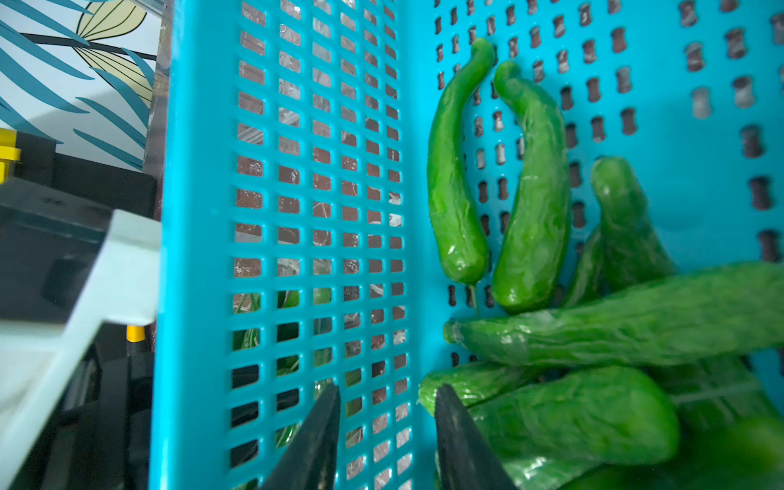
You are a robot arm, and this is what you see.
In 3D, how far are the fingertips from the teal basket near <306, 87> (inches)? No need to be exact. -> 5 in
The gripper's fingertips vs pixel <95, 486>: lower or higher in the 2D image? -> higher
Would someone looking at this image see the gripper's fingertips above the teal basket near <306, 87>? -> no
